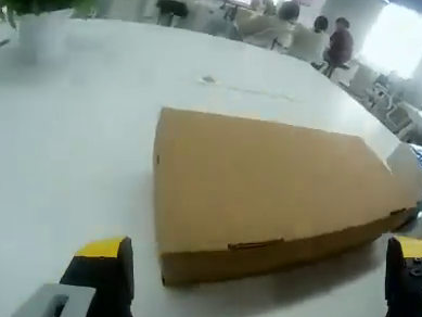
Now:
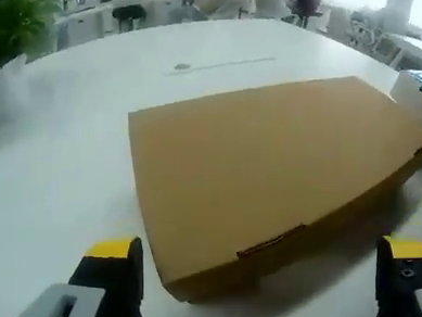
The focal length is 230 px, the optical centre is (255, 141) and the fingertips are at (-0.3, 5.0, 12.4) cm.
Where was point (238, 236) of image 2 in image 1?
[232, 232]
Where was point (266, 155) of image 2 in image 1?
[268, 180]
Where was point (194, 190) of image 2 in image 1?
[206, 188]
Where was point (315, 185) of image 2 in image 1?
[300, 213]
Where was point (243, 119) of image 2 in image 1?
[256, 146]
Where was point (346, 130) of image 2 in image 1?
[337, 180]
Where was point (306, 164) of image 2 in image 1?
[298, 196]
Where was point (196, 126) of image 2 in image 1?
[218, 139]
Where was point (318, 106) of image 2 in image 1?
[319, 155]
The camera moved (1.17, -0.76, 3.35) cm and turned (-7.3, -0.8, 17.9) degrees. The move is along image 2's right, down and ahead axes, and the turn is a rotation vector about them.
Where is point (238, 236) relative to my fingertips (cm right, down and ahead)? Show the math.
In image 1: (232, 232)
Lens distortion: small
Corrected for the turn = (232, 232) rotated by (7.3, 0.8, -17.9) degrees = (260, 202)
Parallax in y = 202 - 236 = -34 px
Pixels from centre = 202 - 141 = 61 px
Depth = (focal length · move down - pixels from centre · move ahead) / parallax = (230 · (-0.76) - 61 · 3.35) / (-34) = (-174.8 - 204.35) / (-34) = -379.15 / (-34) = 11.2 cm
Right of the camera ≈ -0.9 cm
Down from the camera ≈ 4.9 cm
Offset = (right, down, depth) - fingertips = (-0.9, 4.9, 11.2) - (-0.3, 5.0, 12.4) = (-0.6, -0.1, -1.2) cm
If I closed now, would that point be between the fingertips? yes
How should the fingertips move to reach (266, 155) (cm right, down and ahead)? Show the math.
In image 1: (268, 180)
Lens distortion: too large to triangulate
Depth ≈ 16.0 cm
Right of the camera = (x - centre x) · depth / focal length = (266 - 255) · 16.0 / 230 = 0.8 cm
Down from the camera = (y - centre y) · depth / focal length = (155 - 141) · 16.0 / 230 = 1.0 cm
Offset = (right, down, depth) - fingertips = (0.8, 1.0, 16.0) - (-0.3, 5.0, 12.4) = (1.1, -4.0, 3.6) cm
If I closed now, would that point be between the fingertips? no
